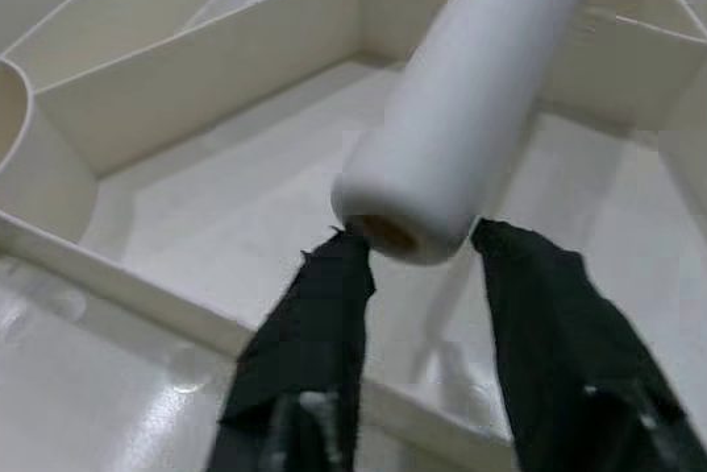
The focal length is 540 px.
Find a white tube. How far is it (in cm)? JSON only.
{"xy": [412, 186], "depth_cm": 9.3}
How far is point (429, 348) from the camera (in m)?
0.149
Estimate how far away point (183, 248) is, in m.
0.179
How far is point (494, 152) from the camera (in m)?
0.106
